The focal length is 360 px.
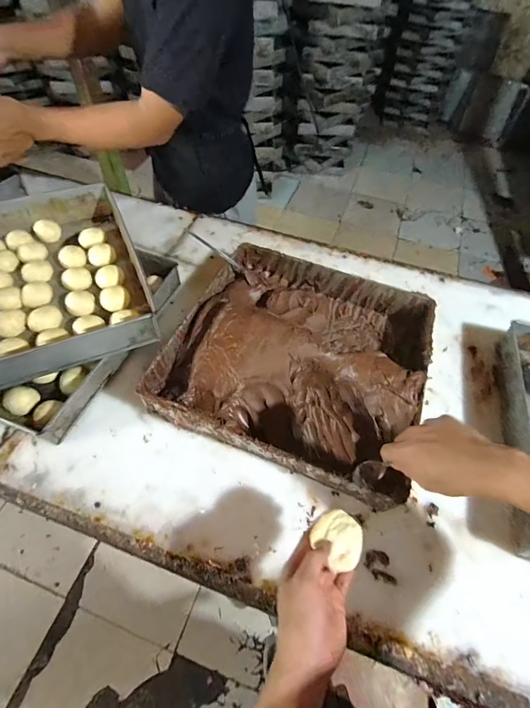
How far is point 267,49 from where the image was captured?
1.837 meters

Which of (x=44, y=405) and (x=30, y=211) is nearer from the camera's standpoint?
(x=44, y=405)

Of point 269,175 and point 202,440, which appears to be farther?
point 269,175

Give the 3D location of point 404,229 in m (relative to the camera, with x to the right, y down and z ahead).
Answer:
(0.889, -0.797, 2.291)

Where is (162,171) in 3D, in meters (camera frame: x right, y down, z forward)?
(-0.271, -0.484, 0.952)

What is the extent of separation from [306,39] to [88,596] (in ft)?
9.478

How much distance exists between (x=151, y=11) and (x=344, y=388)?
726 mm

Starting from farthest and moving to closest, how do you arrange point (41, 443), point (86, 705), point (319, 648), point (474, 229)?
point (474, 229) > point (86, 705) > point (41, 443) > point (319, 648)

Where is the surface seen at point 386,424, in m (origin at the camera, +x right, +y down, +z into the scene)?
(0.189, 0.110, 0.558)

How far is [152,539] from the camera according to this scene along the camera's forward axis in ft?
1.610

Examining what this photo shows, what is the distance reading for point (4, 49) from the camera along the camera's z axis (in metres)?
0.849

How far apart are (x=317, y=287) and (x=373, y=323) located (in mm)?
139

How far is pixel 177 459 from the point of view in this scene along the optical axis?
1.818ft

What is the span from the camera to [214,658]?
3.636ft

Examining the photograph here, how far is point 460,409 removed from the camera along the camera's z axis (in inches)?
24.63

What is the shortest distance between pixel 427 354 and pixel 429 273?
0.309 m

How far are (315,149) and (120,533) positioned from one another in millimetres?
2638

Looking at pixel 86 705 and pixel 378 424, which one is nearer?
pixel 378 424

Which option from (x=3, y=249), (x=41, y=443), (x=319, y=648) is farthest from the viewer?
(x=3, y=249)

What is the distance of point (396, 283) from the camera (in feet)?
2.652

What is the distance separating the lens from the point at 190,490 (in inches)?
20.81

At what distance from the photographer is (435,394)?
64.5 cm

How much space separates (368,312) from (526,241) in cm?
193.4
